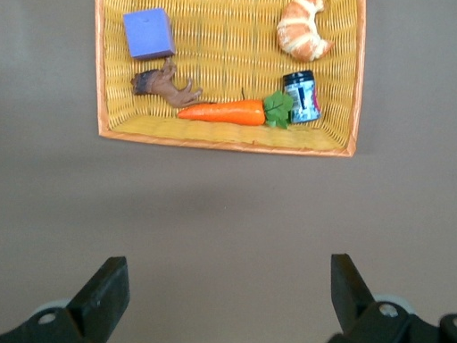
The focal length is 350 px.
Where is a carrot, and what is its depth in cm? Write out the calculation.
Pixel: (245, 112)
Opposite edges: (178, 112), (263, 112)
Size in pixels = 263 - 178 = 85 px
Physical size ≈ 13.9 cm
Distance = focal length * physical size / size in pixels = 350 * 13.9 / 85 = 57.2 cm
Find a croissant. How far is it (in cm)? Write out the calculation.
Pixel: (300, 39)
Opposite edges: (295, 0), (310, 61)
Size in pixels = sqrt((310 - 295)^2 + (61 - 0)^2) = 63 px
Physical size ≈ 9.5 cm
Distance = focal length * physical size / size in pixels = 350 * 9.5 / 63 = 52.8 cm
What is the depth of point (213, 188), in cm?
59.0
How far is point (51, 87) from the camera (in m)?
0.573
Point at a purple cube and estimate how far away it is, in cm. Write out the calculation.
Pixel: (147, 28)
Opposite edges: (144, 10), (154, 58)
Size in pixels = sqrt((154 - 144)^2 + (58 - 10)^2) = 49 px
Physical size ≈ 6.9 cm
Distance = focal length * physical size / size in pixels = 350 * 6.9 / 49 = 49.3 cm
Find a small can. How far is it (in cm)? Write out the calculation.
Pixel: (298, 83)
Opposite edges: (297, 72), (306, 122)
Size in pixels = sqrt((306 - 297)^2 + (122 - 72)^2) = 51 px
Physical size ≈ 7.8 cm
Distance = focal length * physical size / size in pixels = 350 * 7.8 / 51 = 53.5 cm
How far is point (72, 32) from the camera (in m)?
0.566
